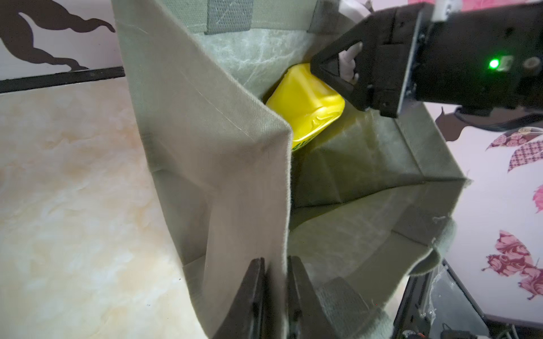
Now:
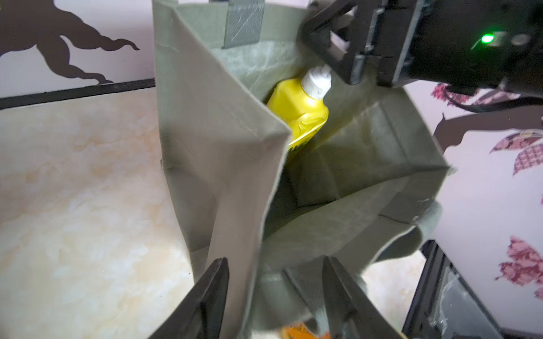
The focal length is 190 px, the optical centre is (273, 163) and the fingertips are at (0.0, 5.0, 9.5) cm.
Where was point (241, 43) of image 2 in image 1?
[229, 29]
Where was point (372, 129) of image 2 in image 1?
[378, 133]
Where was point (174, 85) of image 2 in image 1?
[148, 76]
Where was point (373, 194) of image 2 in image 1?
[383, 203]
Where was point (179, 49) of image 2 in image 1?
[148, 30]
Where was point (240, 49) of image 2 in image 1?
[228, 36]
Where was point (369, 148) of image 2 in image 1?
[374, 153]
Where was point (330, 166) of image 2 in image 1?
[331, 167]
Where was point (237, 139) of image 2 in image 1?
[226, 139]
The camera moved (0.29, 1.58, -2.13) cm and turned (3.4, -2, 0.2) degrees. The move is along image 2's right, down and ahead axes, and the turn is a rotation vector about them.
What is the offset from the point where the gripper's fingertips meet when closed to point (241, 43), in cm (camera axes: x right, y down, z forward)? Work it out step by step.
Same point in image 1: (229, 29)
Lens distortion: small
Corrected for the turn = (229, 29) rotated by (-3.4, 2, -0.2) degrees = (237, 46)
Disparity in x = 237 - 241 = -4 px, too small to triangulate
Depth ≈ 17.1 cm
Right of the camera ≈ -2.9 cm
Down from the camera ≈ -10.1 cm
From the fingertips = (right, down, depth) - fingertips = (-2.9, -10.1, 17.1) - (0.0, 5.0, 9.5) = (-2.9, -15.1, 7.6) cm
Would closing now pinch that exact spot? no
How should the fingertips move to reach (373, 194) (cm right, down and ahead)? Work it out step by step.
Same point in image 1: (383, 203)
Lens distortion: small
Corrected for the turn = (383, 203) rotated by (-3.4, 2, -0.2) degrees = (394, 216)
Disparity in y = 216 - 194 = 22 px
Pixels from centre = 216 - 163 = 53 px
Depth = (focal length × move down - pixels from centre × move ahead) / disparity = (190 × 1.58 - 53 × (-2.13)) / 22 = (300.2 - (-112.89)) / 22 = 413.09 / 22 = 18.8 cm
Right of the camera ≈ 9.9 cm
Down from the camera ≈ 2.9 cm
From the fingertips = (right, down, depth) - fingertips = (9.9, 2.9, 18.8) - (0.0, 5.0, 9.5) = (9.9, -2.1, 9.3) cm
Would closing now pinch that exact spot? no
